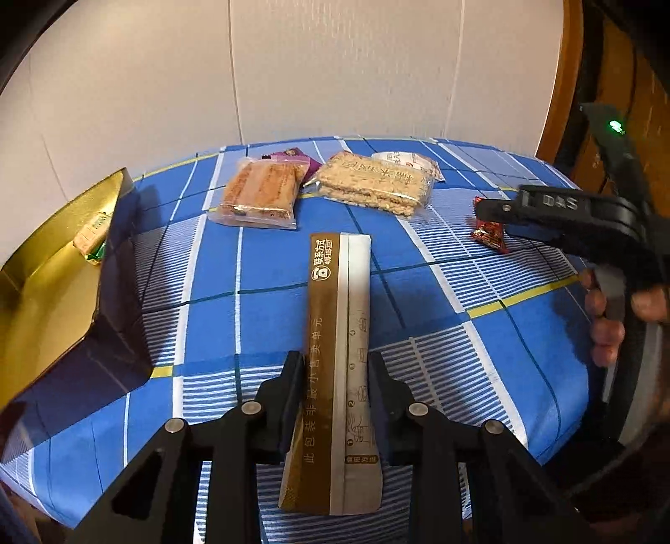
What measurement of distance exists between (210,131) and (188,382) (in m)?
0.385

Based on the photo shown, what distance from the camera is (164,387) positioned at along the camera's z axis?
0.114m

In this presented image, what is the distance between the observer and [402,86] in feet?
1.082

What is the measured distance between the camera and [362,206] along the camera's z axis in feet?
0.716

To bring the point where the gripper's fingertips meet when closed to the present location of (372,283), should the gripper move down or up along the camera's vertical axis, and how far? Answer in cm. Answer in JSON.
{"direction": "up", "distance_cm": 4.0}

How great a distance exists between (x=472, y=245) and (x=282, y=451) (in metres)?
0.200

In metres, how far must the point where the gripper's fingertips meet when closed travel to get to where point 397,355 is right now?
0.035

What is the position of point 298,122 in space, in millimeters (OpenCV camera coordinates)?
(-56, -276, 352)

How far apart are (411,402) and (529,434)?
9.2 cm

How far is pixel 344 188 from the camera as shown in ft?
0.680

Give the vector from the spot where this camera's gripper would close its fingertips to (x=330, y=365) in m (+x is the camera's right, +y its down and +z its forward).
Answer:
(-0.001, -0.001, -0.016)

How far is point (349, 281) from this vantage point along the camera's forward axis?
144 mm

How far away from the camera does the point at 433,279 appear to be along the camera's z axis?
16.6cm

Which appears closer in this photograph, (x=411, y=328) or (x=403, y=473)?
(x=403, y=473)

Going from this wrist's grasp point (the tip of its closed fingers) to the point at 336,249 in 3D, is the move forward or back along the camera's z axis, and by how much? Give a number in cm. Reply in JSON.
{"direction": "forward", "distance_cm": 2.1}

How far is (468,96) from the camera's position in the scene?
35.1cm

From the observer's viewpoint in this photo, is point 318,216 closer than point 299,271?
No

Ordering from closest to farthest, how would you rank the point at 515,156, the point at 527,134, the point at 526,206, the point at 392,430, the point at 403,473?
1. the point at 392,430
2. the point at 403,473
3. the point at 526,206
4. the point at 515,156
5. the point at 527,134

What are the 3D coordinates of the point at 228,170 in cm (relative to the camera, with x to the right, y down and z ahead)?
(-12.7, -14.8, 27.1)

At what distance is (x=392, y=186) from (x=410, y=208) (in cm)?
2.4

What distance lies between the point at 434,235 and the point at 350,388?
0.478 feet

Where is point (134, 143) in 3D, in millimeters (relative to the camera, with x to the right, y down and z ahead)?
(-327, -244, 275)

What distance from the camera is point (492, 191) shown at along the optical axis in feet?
0.848

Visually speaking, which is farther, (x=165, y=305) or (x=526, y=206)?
(x=165, y=305)

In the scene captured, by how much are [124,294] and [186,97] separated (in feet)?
1.117

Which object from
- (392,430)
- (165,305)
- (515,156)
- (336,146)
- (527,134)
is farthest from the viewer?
(527,134)

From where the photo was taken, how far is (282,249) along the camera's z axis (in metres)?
0.182
